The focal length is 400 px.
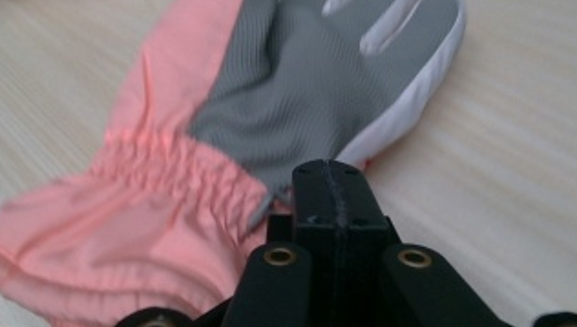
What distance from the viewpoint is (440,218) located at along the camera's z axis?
6.07 inches

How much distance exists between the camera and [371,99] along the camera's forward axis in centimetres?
16.1

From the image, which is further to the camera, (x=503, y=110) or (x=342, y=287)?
(x=503, y=110)

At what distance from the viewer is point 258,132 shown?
0.15 meters

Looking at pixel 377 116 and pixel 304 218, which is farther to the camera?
pixel 377 116

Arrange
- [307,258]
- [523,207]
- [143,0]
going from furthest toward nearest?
[143,0] → [523,207] → [307,258]

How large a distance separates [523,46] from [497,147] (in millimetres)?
59

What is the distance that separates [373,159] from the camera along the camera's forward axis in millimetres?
168

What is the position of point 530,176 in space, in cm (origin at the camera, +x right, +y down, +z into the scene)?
(9.7, 0.5, 15.9)

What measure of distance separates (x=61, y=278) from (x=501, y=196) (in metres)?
0.16

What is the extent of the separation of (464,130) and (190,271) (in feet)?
0.42

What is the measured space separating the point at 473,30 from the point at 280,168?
4.96 inches

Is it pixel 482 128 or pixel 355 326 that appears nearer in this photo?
pixel 355 326

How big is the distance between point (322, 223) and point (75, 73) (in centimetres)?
17.7

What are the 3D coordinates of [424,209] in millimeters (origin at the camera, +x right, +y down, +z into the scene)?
(53, 18, 156)

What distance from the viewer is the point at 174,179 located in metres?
0.15

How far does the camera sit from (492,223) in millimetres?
152

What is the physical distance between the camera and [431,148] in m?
0.17

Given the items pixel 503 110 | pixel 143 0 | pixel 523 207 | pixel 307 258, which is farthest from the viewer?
pixel 143 0

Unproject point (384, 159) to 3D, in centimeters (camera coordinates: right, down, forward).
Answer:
(4.0, -0.2, 16.8)

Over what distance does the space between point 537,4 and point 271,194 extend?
17.0 cm

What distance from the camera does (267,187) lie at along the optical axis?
5.68 inches

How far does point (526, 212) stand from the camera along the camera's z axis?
6.01 inches
